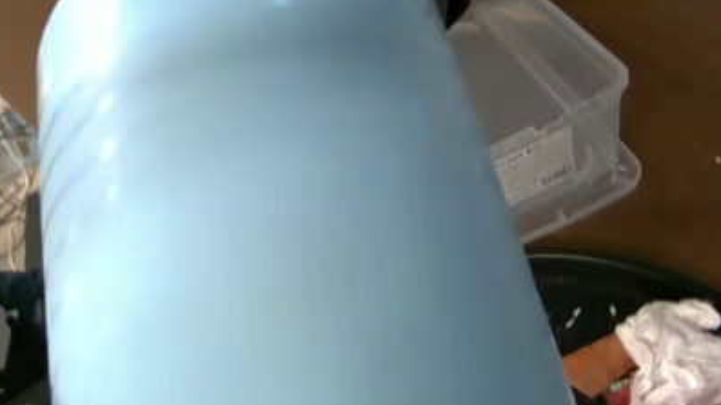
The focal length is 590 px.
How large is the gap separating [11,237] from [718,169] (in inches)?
88.79

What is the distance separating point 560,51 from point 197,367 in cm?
53.6

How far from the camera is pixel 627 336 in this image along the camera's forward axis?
38.7 cm

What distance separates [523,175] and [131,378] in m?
0.43

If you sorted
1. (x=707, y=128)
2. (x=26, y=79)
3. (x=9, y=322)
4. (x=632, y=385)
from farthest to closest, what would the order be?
(x=26, y=79) > (x=707, y=128) > (x=9, y=322) > (x=632, y=385)

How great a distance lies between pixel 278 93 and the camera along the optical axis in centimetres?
7.5

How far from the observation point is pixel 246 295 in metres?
0.07

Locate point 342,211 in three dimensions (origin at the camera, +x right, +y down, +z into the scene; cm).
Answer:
(-0.2, 0.1, 7.1)

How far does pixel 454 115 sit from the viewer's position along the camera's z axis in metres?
0.09

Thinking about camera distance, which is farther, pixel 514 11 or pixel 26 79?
pixel 26 79

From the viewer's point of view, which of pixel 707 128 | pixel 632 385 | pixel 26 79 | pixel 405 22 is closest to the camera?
pixel 405 22

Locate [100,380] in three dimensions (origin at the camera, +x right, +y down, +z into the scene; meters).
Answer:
(-0.030, 0.021, 0.067)

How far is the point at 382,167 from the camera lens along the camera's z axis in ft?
0.25

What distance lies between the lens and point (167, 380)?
6.4cm

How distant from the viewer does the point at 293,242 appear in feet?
0.23

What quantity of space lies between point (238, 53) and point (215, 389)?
4.2 cm

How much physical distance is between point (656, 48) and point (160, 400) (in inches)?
24.43

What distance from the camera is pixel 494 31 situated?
0.67 meters

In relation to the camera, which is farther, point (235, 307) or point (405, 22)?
point (405, 22)

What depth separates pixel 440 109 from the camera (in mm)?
86

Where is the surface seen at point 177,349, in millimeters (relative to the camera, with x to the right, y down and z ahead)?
(-21, 16, 65)

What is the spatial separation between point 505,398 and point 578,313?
403 millimetres

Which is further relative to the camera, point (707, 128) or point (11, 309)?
point (707, 128)
